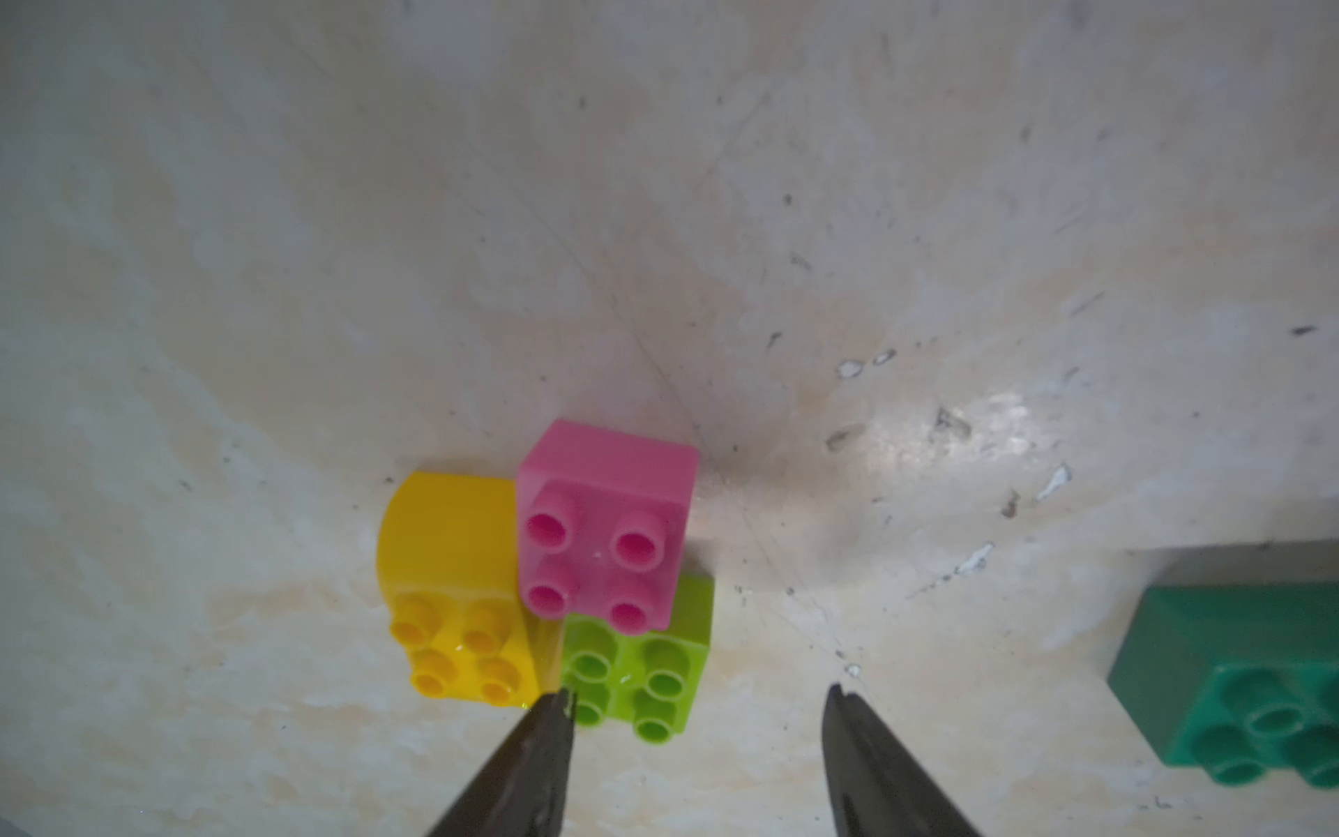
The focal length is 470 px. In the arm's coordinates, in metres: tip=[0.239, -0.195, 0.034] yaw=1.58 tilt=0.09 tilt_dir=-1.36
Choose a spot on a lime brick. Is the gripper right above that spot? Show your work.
Lime brick: pixel (632, 664)
Spot straight below the gripper: (688, 690)
Offset right in the picture ≈ -0.012 m
Offset up in the picture ≈ 0.002 m
Picture right, in the arm's axes = (cos(yaw), sin(yaw)) = (cos(1.58), sin(1.58)) = (-0.009, 1.000)
Picture up, in the arm's axes = (-sin(yaw), cos(yaw)) = (-1.000, -0.009)
Move = offset right × picture right + offset up × picture up = -0.012 × (-0.009, 1.000) + 0.002 × (-1.000, -0.009) = (-0.002, -0.012) m
Target = tip + move = (0.239, -0.195) + (-0.002, -0.012) = (0.237, -0.207) m
Distance to move = √((-0.002)² + (-0.012)²) = 0.012 m
Lined up (within 0.02 m)? 0.012 < 0.02, so yes
